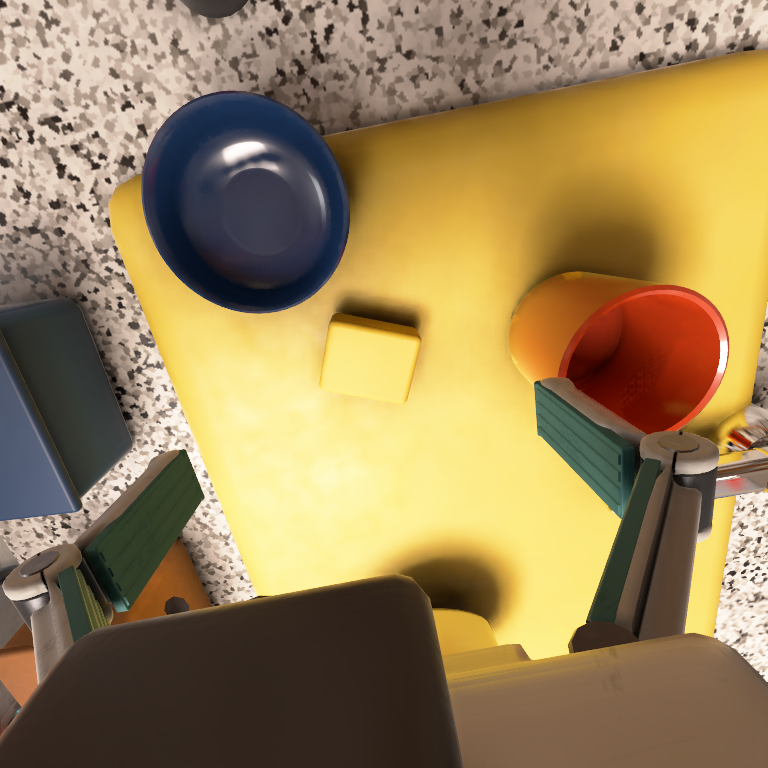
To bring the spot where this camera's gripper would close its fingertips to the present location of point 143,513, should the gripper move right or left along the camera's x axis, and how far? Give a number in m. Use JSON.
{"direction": "left", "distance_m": 0.071}

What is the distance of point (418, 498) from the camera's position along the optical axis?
30.7cm

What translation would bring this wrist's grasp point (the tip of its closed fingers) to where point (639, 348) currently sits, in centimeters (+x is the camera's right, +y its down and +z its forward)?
(16.1, -4.5, 7.2)

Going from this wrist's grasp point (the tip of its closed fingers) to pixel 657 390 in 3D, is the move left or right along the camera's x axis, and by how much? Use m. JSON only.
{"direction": "right", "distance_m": 0.157}

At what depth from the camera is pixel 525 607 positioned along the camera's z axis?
352mm

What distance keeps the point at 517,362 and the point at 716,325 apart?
97 millimetres

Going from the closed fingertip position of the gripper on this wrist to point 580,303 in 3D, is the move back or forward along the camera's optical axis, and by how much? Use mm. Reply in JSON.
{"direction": "forward", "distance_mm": 22}

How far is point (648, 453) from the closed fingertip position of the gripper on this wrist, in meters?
0.101

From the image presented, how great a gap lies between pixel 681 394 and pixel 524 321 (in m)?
0.086

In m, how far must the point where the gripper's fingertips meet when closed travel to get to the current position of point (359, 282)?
0.115

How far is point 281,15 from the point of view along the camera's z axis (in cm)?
22.5

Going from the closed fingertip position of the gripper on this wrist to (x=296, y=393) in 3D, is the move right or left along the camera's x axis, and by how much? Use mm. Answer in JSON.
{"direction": "left", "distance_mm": 50}

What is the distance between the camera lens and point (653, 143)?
0.228m

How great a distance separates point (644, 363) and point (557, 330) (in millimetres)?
80

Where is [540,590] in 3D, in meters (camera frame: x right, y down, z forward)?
(0.133, 0.175, 0.346)

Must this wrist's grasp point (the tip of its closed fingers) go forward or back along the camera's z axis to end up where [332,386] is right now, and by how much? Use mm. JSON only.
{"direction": "forward", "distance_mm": 73}

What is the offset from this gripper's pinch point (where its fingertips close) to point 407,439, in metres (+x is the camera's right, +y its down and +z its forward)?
(0.025, 0.016, 0.118)

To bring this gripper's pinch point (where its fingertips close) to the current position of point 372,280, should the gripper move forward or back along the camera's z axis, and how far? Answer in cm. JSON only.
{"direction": "forward", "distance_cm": 7.7}

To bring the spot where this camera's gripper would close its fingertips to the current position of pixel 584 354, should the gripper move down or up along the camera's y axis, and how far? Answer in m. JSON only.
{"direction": "up", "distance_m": 0.043}

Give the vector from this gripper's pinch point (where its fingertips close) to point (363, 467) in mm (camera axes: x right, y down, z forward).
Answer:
(-7, 37, 124)
